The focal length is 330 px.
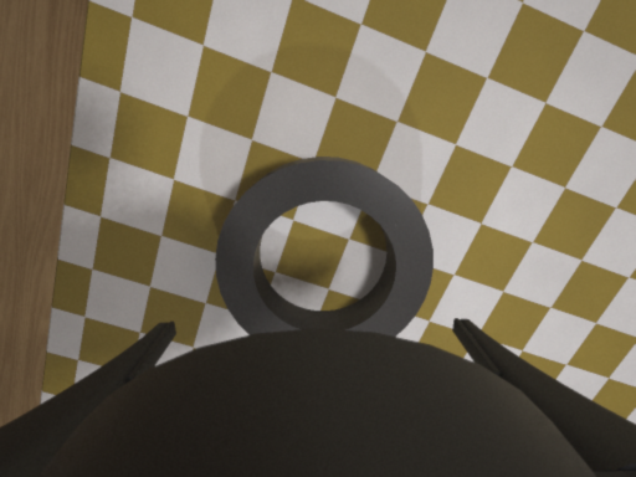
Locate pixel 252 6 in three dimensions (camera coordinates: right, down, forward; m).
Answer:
(-0.031, -0.110, 0.156)

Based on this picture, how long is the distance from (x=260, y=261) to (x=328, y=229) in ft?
0.148

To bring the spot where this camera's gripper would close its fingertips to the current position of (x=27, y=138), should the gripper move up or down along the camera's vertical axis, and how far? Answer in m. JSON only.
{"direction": "up", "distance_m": 0.324}

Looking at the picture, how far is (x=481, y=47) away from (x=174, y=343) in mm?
245

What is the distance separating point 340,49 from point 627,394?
0.990ft

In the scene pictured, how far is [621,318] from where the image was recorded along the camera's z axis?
8.40 inches

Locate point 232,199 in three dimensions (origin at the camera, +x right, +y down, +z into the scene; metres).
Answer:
(-0.048, -0.022, 0.185)

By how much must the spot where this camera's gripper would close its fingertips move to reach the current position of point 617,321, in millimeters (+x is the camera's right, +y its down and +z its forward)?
(197, 24, 99)

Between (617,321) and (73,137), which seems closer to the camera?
(73,137)

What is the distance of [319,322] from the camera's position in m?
0.196

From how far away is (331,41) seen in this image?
161mm

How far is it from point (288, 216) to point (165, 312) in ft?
0.331

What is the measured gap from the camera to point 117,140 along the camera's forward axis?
17.4cm

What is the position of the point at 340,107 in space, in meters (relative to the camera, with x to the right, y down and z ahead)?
(0.012, -0.068, 0.170)

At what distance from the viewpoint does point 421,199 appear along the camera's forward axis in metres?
0.186

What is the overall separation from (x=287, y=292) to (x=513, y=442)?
0.586 ft

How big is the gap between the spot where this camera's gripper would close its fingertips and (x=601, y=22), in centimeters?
20.0

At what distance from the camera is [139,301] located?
0.204 m

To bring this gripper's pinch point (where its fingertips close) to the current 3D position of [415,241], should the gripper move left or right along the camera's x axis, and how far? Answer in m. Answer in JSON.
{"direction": "right", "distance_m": 0.051}

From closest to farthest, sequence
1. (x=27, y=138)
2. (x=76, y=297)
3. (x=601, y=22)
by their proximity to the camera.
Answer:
(x=601, y=22), (x=76, y=297), (x=27, y=138)

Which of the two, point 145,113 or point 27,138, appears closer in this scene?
point 145,113

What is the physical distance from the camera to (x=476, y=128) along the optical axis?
0.573ft

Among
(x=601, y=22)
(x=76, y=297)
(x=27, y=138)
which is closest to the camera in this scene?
(x=601, y=22)

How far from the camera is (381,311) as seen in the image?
0.596ft

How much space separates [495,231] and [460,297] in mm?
46

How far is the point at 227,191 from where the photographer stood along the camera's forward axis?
184 millimetres
